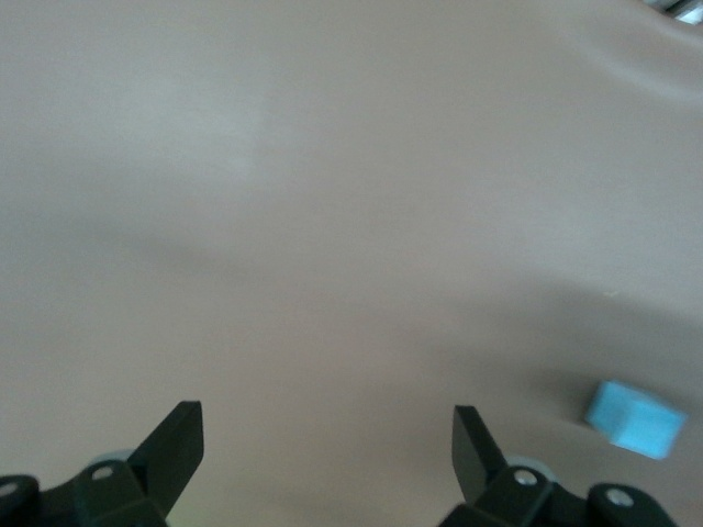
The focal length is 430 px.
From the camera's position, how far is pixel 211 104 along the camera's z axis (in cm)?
52.9

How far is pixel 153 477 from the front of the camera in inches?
4.63

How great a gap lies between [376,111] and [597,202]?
0.961 ft

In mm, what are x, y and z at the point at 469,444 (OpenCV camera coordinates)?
(34, 53, 127)

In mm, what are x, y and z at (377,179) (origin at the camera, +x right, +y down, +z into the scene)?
(28, -110, 530)

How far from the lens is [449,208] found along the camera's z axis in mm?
530

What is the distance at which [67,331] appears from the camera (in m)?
0.578

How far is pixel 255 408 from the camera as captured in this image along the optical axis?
1.893 feet

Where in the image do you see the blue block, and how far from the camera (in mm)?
(632, 417), 486 mm

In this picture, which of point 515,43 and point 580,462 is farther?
point 580,462

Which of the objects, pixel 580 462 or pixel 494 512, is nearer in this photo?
pixel 494 512

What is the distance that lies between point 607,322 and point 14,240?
78.6cm

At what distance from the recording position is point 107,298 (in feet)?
1.867

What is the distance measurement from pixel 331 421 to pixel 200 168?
37.3 cm

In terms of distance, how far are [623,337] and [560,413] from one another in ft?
0.414

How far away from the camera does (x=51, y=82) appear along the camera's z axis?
537 mm

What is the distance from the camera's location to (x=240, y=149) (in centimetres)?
53.5
